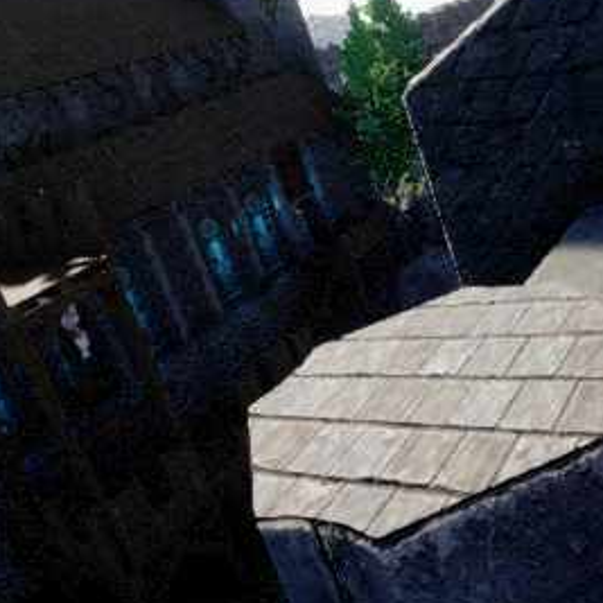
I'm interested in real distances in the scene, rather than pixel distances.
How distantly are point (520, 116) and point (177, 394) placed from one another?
29.2 meters

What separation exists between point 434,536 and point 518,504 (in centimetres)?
10

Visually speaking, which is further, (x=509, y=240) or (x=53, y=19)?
(x=53, y=19)

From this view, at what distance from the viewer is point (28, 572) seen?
2589cm

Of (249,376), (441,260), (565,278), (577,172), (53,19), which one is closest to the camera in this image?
(565,278)

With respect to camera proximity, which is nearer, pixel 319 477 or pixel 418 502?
pixel 418 502

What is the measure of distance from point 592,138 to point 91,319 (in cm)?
2792

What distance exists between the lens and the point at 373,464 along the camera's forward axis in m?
1.00

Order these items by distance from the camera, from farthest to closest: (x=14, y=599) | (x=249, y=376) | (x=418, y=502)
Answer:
(x=249, y=376) → (x=14, y=599) → (x=418, y=502)

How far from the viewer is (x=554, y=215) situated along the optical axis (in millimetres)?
2240

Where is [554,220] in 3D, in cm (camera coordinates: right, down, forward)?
(82, -26, 225)

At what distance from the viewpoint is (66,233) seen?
2169 cm

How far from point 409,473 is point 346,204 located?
129ft

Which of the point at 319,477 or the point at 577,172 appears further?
the point at 577,172

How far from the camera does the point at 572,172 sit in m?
2.13

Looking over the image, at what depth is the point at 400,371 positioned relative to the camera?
3.96 feet

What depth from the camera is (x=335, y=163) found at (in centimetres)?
3926

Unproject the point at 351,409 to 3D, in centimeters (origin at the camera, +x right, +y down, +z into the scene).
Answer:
(8, 16, 115)

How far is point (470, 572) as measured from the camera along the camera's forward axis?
35.1 inches

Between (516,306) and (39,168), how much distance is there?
97.4ft

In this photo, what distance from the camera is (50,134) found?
101 ft

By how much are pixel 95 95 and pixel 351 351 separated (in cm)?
3344

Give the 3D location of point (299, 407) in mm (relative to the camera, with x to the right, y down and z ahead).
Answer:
(3, 164, 1228)
